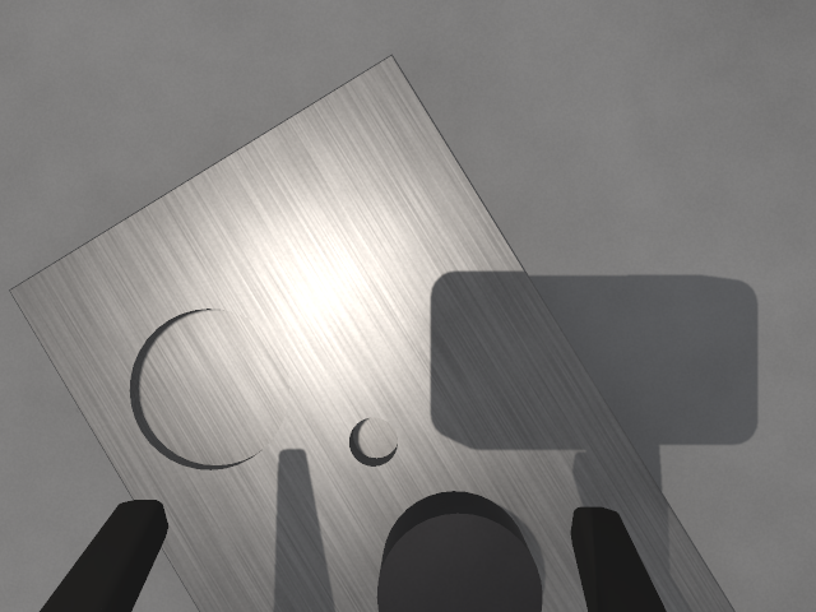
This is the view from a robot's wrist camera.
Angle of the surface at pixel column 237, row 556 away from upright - 90 deg
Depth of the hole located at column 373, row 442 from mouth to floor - 1cm
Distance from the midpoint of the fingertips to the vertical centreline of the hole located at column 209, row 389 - 5cm
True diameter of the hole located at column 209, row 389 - 4cm
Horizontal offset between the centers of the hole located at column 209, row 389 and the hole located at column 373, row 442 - 5cm
